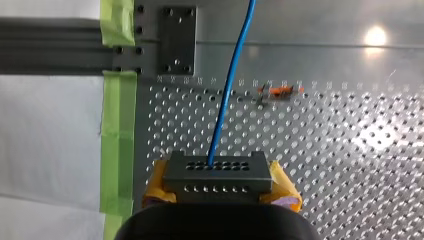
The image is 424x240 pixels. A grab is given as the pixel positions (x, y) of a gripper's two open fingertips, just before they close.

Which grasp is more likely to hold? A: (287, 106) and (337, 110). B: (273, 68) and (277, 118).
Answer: B

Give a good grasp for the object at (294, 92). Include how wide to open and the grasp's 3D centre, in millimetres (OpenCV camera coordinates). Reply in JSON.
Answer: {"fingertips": [[275, 109], [276, 77]], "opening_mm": 31, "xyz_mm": [61, -34, 294]}

